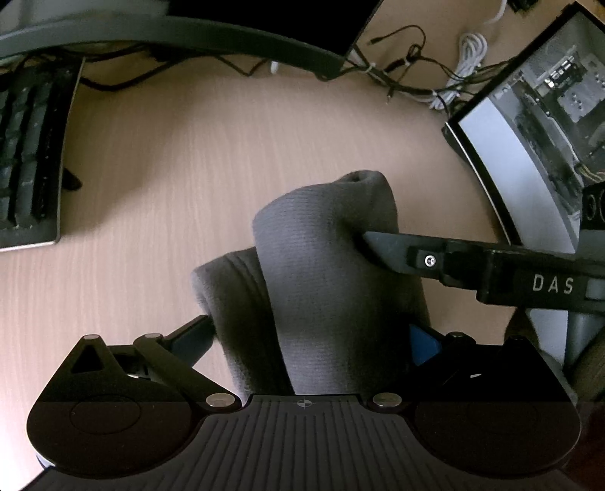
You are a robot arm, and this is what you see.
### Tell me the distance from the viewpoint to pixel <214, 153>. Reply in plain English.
The distance from the camera to pixel <214, 153> is 19.4cm.

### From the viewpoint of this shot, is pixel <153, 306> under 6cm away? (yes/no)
no

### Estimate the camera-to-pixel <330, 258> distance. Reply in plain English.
Looking through the camera, pixel <330, 258> is about 12.3cm away.

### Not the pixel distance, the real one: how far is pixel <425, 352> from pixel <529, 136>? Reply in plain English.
The distance from pixel <425, 352> to pixel <529, 136> is 50.7cm.

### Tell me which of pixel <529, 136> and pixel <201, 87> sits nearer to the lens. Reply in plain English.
When pixel <529, 136> and pixel <201, 87> are compared by distance to the camera, the closer is pixel <201, 87>.

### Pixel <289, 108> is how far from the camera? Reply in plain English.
From the viewpoint of this photo, pixel <289, 108> is 25.5cm away.

